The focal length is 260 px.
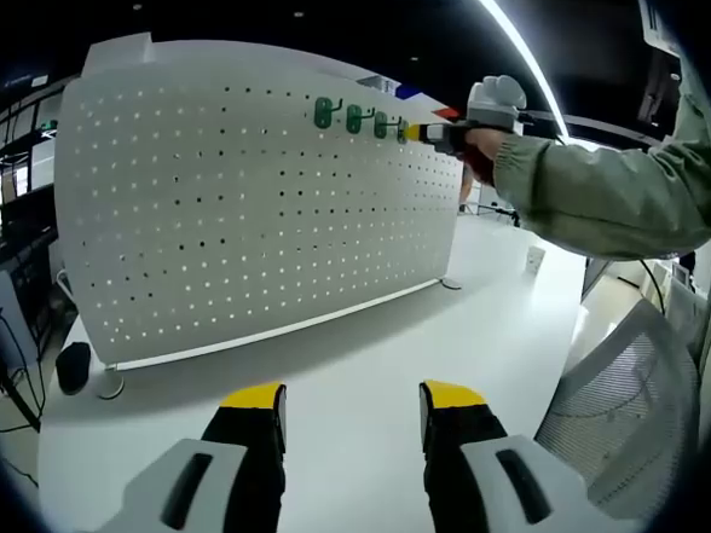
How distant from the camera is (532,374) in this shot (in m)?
0.29

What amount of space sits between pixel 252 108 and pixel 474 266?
72.8 cm

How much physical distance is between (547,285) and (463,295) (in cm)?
35.8

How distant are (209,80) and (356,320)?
40.7cm

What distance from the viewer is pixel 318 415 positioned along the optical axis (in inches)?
9.39

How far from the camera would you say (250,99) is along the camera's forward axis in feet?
0.75

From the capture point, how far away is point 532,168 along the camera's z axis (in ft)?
0.68

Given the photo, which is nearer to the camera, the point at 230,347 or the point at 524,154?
the point at 524,154

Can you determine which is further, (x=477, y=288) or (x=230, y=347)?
(x=477, y=288)

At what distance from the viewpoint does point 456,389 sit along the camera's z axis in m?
0.10

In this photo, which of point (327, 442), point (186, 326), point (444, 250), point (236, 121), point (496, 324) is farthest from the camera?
point (444, 250)

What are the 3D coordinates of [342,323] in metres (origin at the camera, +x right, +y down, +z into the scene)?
(-0.021, 0.093, 0.414)

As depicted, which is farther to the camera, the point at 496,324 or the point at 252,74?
the point at 496,324

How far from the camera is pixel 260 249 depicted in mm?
306

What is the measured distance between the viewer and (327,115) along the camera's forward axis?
294 millimetres

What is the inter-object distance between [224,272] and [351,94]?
293 millimetres

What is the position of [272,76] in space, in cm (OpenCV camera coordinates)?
(-9.7, -22.5, 23.1)

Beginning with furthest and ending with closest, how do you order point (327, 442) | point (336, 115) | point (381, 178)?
point (381, 178), point (336, 115), point (327, 442)

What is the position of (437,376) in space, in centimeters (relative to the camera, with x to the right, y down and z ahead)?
(10.8, 14.5, 30.5)

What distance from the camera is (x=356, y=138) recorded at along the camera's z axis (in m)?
0.33

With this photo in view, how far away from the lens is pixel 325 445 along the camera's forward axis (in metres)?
0.20

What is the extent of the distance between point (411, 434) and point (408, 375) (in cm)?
9.4

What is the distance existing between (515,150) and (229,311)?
0.40m
